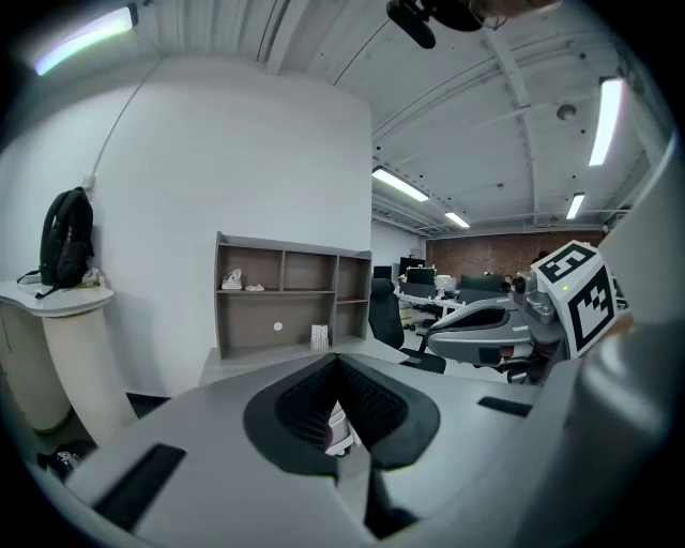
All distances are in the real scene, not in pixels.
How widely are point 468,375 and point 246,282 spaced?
8.335 feet

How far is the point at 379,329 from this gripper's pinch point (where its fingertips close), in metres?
1.308

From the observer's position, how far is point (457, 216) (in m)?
3.236

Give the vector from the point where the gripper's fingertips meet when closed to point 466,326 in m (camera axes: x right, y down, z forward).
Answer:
(0.137, 0.009, 0.043)

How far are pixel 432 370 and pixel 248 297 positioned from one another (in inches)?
54.80

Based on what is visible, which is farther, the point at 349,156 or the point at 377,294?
the point at 377,294

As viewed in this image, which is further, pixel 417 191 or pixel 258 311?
pixel 417 191

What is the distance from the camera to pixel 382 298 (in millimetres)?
1475

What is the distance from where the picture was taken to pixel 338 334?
3.591 ft

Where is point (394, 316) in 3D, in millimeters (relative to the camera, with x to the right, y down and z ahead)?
(524, 418, 1497)

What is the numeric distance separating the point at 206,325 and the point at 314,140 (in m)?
1.338

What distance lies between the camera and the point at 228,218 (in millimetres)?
726

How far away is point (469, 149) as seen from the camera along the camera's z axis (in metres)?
1.559

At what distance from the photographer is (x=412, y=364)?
905 millimetres

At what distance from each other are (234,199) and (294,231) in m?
0.381

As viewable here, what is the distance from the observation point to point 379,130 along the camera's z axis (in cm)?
161.2

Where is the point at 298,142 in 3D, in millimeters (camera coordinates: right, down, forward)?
(-279, -862, 872)

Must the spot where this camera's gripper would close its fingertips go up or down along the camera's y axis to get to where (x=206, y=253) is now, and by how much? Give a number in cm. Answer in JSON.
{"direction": "up", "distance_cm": 15.7}

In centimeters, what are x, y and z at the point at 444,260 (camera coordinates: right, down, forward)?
(382.9, -47.3, 531.5)

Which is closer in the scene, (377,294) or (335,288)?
(335,288)

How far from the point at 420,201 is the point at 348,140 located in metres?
3.202

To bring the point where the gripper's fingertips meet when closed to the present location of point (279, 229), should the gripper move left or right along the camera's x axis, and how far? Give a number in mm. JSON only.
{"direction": "left", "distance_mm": 354}

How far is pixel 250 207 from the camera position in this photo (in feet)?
2.558

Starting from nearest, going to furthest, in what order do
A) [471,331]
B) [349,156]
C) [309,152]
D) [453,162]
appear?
[471,331], [309,152], [349,156], [453,162]

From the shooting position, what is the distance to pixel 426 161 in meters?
2.084

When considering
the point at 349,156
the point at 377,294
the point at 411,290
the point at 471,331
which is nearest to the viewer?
the point at 471,331

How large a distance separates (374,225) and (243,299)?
4389 mm
